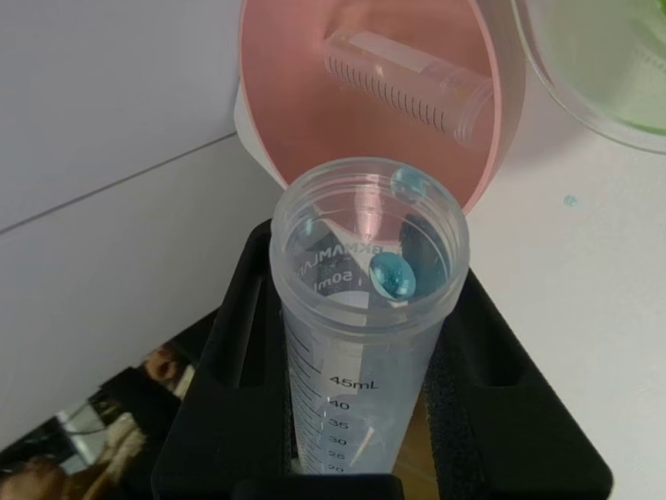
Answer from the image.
From the camera's viewpoint, the farther of pixel <129, 220> and pixel <627, 318> is pixel <129, 220>.
Weighing pixel <531, 95> against pixel <169, 15> for camera distance, the nearer is pixel <531, 95>.
Of the pair pixel <119, 205> and pixel <557, 186>, the one farther out is pixel <119, 205>.
The z-distance from the camera to pixel <234, 89> is 40.1cm.
From pixel <129, 220> to pixel <531, 95> it is 32.7cm.
